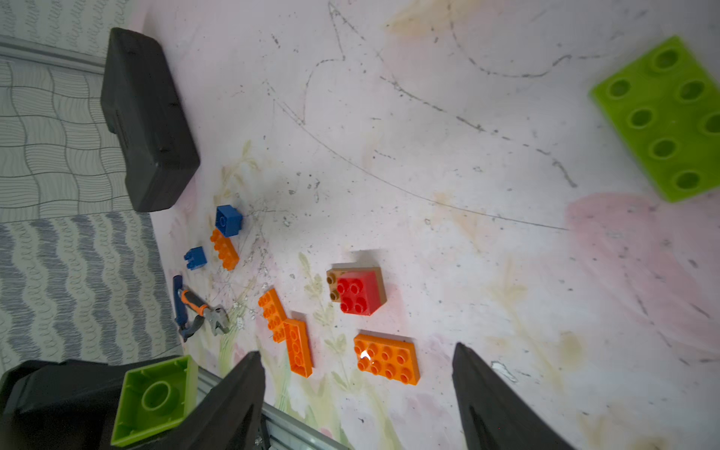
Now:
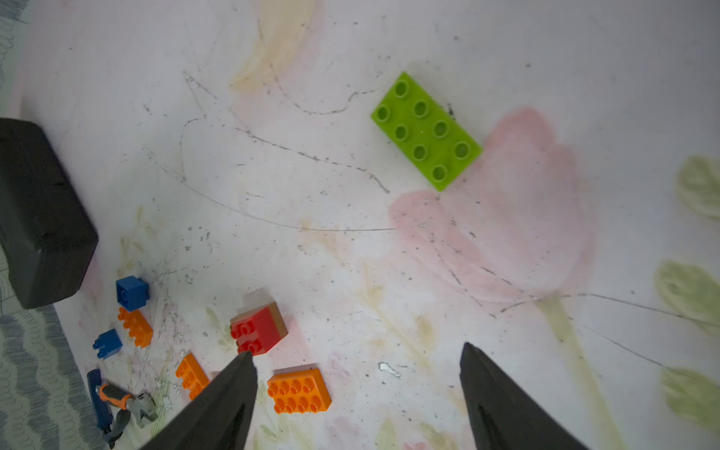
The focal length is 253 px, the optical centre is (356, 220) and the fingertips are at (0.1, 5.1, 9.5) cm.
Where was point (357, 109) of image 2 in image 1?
[564, 77]
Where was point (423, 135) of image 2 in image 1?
[679, 126]
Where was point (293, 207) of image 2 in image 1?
[430, 177]
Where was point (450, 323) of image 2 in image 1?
[611, 351]
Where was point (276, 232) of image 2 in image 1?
[400, 198]
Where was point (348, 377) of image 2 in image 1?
[447, 362]
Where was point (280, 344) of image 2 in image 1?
[379, 310]
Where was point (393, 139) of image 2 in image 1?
[618, 124]
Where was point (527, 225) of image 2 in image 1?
out of view
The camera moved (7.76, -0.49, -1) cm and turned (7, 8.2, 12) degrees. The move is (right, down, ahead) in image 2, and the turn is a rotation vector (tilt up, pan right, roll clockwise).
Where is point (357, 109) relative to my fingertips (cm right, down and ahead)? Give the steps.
Same point in image 1: (564, 77)
Lens distortion: small
With the camera's turn undone = (564, 77) rotated by (-7, -8.2, -12) degrees = (474, 95)
Shift in x = 474 - 357 = 117 px
Pixels from centre = 474 - 356 = 118 px
Depth = (focal length × move right - pixels from centre × move ahead) / shift = (253 × 7.76 - 118 × (-1)) / 117 = (1963.28 - (-118)) / 117 = 2081.28 / 117 = 17.8 cm
Right of the camera ≈ 0.1 cm
Down from the camera ≈ -7.3 cm
Offset = (right, down, depth) - fingertips = (0.1, -7.3, 17.8) - (0.1, 5.1, 9.5) = (0.0, -12.4, 8.3) cm
Between the fingers? no
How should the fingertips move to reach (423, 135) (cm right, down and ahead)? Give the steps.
Same point in image 1: (679, 126)
Lens distortion: small
With the camera's turn undone = (679, 126) rotated by (-7, -8.2, -12) degrees = (569, 121)
Shift in x = 569 - 423 = 146 px
Pixels from centre = 569 - 356 = 213 px
Depth = (focal length × move right - pixels from centre × move ahead) / shift = (253 × 7.76 - 213 × (-1)) / 146 = (1963.28 - (-213)) / 146 = 2176.28 / 146 = 14.9 cm
Right of the camera ≈ 3.9 cm
Down from the camera ≈ -4.7 cm
Offset = (right, down, depth) - fingertips = (3.9, -4.7, 14.9) - (0.1, 5.1, 9.5) = (3.8, -9.8, 5.4) cm
Between the fingers? no
